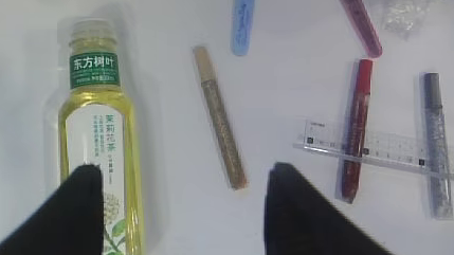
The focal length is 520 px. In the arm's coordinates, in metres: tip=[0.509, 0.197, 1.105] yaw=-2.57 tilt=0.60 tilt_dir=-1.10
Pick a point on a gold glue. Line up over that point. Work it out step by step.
Gold glue: pixel (218, 117)
Spot straight below the gripper: (151, 189)
Offset right in the picture: about 0.056 m
Offset up in the picture: about 0.061 m
Picture right, in the arm's axes = (cos(yaw), sin(yaw)) = (cos(-2.57), sin(-2.57)) = (-0.841, -0.541)
Picture up, in the arm's axes = (-sin(yaw), cos(yaw)) = (0.541, -0.841)
Move = offset right * picture right + offset up * picture up = 0.056 * (-0.841, -0.541) + 0.061 * (0.541, -0.841) = (-0.014, -0.082) m
Target = tip + move = (0.509, 0.197) + (-0.014, -0.082) = (0.495, 0.115) m
Length of the move = sqrt((-0.014)^2 + (-0.082)^2) = 0.083 m
Lined up before moving (within 0.02 m)? 0.083 >= 0.02, so no
